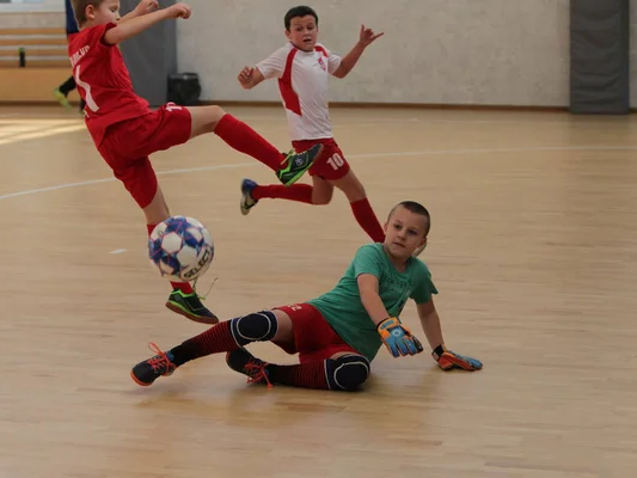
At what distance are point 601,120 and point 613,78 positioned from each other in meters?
1.40

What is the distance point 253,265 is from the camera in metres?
12.3

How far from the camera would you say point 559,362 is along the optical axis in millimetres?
8462

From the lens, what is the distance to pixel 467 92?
31033 millimetres

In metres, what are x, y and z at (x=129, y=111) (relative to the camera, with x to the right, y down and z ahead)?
(-0.84, -0.56, 9.90)

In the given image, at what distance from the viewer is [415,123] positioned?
27675 mm

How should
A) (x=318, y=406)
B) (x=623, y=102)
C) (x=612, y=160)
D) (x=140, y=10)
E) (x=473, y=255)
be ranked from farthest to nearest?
(x=623, y=102) > (x=612, y=160) > (x=473, y=255) > (x=140, y=10) > (x=318, y=406)

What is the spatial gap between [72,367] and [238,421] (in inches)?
56.6

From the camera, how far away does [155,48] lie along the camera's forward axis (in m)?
32.8

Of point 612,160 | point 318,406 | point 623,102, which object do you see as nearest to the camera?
point 318,406

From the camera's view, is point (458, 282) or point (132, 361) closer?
point (132, 361)

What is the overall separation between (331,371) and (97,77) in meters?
2.55

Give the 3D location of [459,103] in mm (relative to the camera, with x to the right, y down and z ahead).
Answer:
(1972, -1897, 31245)

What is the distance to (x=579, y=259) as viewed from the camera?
12197mm

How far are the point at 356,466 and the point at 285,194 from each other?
23.2ft

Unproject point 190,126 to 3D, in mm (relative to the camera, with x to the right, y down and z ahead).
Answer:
(-578, -510, 10094)

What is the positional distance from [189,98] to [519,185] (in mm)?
15762

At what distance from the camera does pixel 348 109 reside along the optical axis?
32.0 metres

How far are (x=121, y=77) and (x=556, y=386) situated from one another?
2.97m

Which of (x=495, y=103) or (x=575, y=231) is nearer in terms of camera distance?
(x=575, y=231)

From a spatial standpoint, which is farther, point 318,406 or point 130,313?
point 130,313

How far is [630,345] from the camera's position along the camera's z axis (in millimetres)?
8855

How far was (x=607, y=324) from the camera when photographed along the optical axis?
9528 mm
